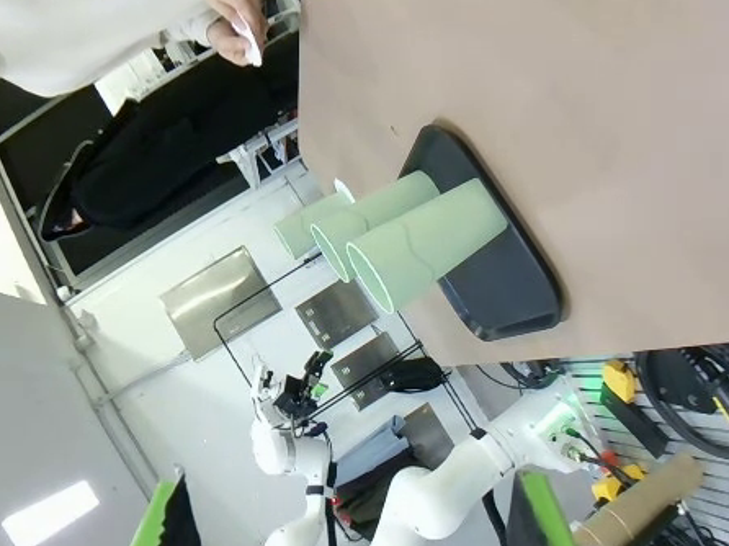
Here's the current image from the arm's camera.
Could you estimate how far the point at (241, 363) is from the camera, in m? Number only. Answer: 4.401
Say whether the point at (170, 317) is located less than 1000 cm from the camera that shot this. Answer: yes
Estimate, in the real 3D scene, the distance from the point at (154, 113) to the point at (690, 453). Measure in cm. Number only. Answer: 237.0
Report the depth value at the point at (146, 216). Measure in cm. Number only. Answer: 275.9
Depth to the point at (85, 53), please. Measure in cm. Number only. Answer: 82.2
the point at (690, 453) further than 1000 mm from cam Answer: no
